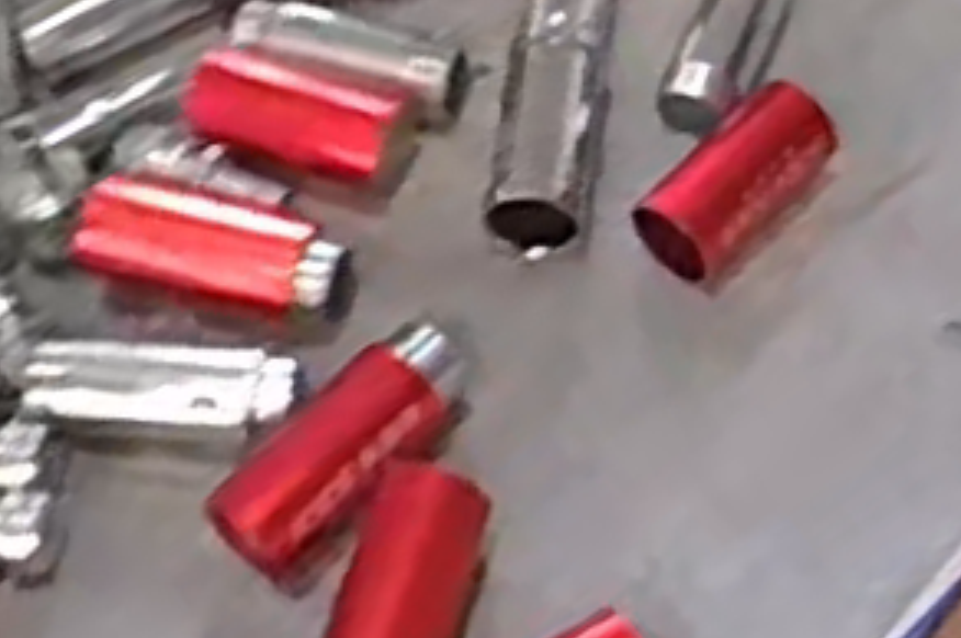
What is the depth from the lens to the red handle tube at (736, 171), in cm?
56.2
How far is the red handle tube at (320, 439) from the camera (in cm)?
50.5
